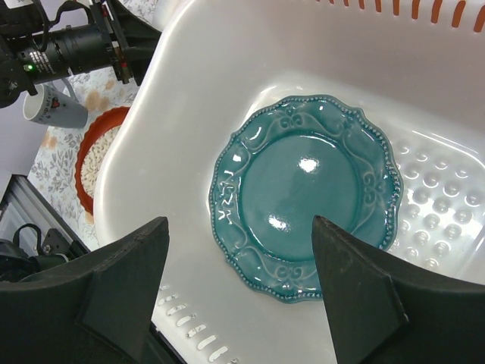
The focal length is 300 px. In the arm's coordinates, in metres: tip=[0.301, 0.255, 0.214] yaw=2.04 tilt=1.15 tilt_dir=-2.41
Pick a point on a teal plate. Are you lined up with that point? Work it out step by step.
Teal plate: at (307, 157)
Spot straight below the gripper: (333, 236)
Offset right in the image ≈ -0.013 m
Offset up in the image ≈ 0.080 m
Image right, in the arm's axes = (cos(yaw), sin(yaw)) = (cos(2.04), sin(2.04)) = (-0.452, 0.892)
Image up, in the arm's axes = (-sin(yaw), cos(yaw)) = (-0.892, -0.452)
Move = offset right × image right + offset up × image up = -0.013 × (-0.452, 0.892) + 0.080 × (-0.892, -0.452) = (-0.065, -0.048) m
New position = tip + move = (0.301, 0.255) + (-0.065, -0.048) = (0.236, 0.207) m
Distance to move = √((-0.065)² + (-0.048)²) = 0.081 m
Lined up (within 0.02 m)? 0.081 ≥ 0.02, so no
